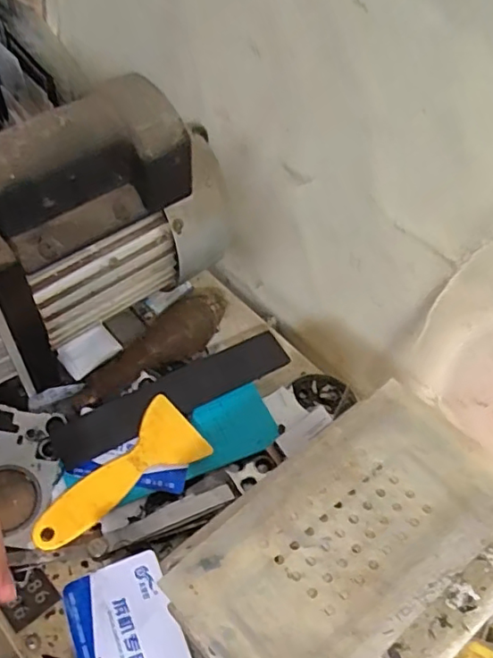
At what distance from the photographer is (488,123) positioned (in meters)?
0.375

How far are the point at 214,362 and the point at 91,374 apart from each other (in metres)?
0.096

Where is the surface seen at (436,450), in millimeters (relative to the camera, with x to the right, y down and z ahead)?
(95, 63, 292)

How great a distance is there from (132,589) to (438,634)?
0.527 feet

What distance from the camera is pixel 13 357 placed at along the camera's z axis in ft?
1.199

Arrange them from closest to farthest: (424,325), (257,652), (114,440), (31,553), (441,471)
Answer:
(257,652) < (441,471) < (31,553) < (114,440) < (424,325)

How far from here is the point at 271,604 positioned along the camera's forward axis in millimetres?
232

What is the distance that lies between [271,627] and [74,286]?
0.245 metres

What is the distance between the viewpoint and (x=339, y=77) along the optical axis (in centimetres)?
43.5

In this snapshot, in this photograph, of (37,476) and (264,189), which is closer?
(37,476)

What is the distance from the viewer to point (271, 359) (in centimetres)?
44.7

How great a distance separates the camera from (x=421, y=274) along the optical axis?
0.444m

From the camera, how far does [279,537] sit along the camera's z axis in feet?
0.829

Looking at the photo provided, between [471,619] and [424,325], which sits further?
[424,325]

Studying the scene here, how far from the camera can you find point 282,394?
44.5 cm

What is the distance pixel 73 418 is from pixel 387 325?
0.263 meters

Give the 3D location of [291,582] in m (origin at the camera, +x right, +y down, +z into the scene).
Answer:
(0.020, 0.113, 0.240)

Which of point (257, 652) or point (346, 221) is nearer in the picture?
point (257, 652)

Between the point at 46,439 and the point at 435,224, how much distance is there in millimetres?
311

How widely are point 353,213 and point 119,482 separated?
0.267m

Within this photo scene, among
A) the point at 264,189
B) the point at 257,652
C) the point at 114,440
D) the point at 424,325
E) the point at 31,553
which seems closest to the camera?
the point at 257,652

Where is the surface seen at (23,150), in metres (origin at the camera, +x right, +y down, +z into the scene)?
(-0.126, -0.096, 0.331)

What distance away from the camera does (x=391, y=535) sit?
0.259 m
